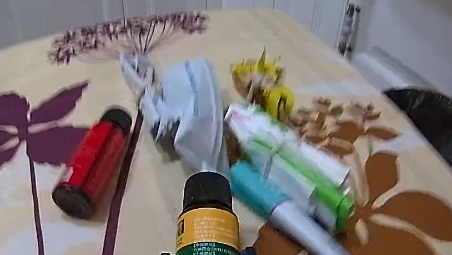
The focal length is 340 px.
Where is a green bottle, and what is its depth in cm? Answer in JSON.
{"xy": [206, 228], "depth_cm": 11.7}
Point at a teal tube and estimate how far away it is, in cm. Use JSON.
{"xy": [297, 228], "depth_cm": 14.6}
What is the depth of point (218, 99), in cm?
19.1
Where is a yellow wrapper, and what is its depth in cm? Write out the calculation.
Location: (264, 83)
Edges: (245, 98), (284, 83)
Span in the image = √((284 − 245)² + (98 − 83)²) = 42 px
Physical span ≈ 2.8 cm
Distance from the camera = focal length × physical span ÷ span in the image = 340 × 2.8 ÷ 42 = 22.7 cm
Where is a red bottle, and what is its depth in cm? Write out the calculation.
Location: (91, 167)
Edges: (74, 151), (115, 172)
Span in the image = √((115 − 74)² + (172 − 151)²) = 46 px
Physical span ≈ 2.4 cm
Distance from the camera = focal length × physical span ÷ span in the image = 340 × 2.4 ÷ 46 = 17.7 cm
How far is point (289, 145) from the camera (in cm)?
16.0
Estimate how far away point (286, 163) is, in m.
0.16
